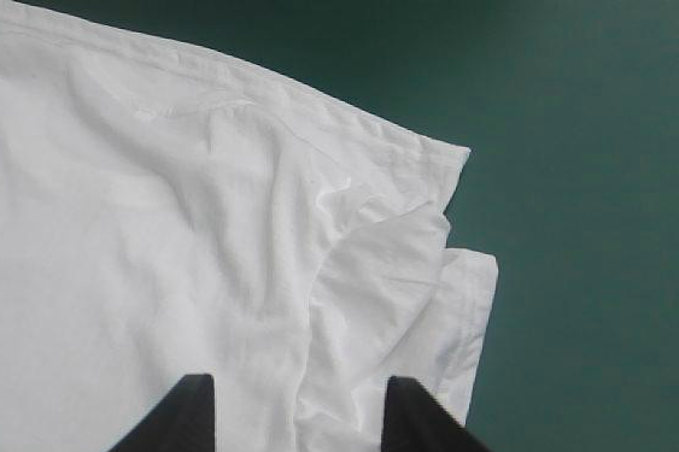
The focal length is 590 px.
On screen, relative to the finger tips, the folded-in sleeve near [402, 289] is higher.
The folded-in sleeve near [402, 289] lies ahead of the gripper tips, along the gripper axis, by 8 in.
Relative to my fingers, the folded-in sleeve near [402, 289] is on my right.
